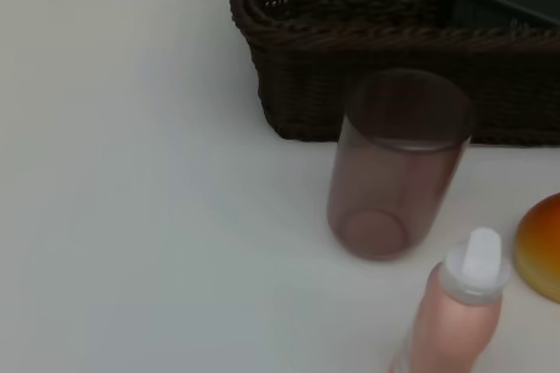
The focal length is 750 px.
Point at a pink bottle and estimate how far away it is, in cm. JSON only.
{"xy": [459, 314], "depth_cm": 32.9}
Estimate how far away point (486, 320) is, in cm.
32.9
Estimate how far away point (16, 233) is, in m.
0.487
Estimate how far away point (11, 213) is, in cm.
49.7
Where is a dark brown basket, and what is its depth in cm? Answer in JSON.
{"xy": [315, 39], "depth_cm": 45.1}
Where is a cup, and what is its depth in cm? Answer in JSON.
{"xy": [409, 119], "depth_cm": 40.0}
